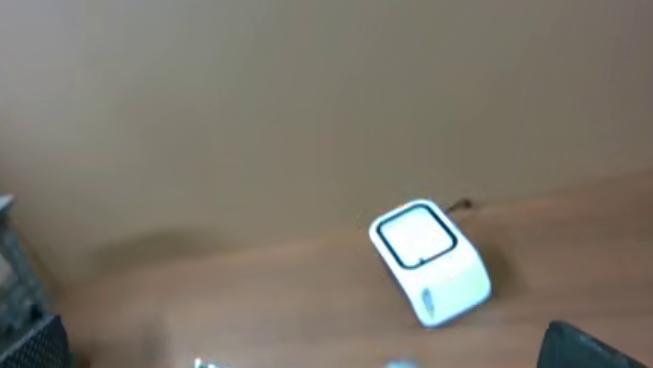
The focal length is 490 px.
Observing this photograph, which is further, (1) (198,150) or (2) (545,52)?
(1) (198,150)

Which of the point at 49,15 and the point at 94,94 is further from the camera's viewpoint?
the point at 94,94

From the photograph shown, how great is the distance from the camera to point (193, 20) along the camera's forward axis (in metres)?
0.673

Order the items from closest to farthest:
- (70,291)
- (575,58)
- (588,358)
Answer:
(588,358)
(575,58)
(70,291)

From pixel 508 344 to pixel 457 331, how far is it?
56mm

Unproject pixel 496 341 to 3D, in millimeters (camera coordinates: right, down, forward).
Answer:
(167, 155, 495)

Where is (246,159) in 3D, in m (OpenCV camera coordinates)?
(-0.128, -0.040, 0.774)

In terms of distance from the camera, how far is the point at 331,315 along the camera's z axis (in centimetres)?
62.6

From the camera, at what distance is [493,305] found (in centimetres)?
53.8

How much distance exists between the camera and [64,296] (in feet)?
3.334

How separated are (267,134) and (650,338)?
521 millimetres

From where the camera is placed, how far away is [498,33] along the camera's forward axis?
58.4 cm

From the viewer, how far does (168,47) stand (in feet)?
2.310

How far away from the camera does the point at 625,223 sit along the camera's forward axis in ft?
1.866

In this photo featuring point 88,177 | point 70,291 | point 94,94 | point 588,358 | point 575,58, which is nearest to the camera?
point 588,358

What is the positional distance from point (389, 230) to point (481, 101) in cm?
20.7

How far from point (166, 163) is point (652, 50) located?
0.700 metres

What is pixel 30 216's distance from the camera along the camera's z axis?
3.252 feet

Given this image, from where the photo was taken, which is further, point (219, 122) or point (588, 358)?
point (219, 122)

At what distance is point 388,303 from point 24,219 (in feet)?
2.684

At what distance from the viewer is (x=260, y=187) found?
31.37 inches

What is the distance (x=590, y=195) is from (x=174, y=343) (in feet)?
1.967

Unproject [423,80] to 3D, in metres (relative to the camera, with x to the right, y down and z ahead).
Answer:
(0.124, -0.134, 0.637)
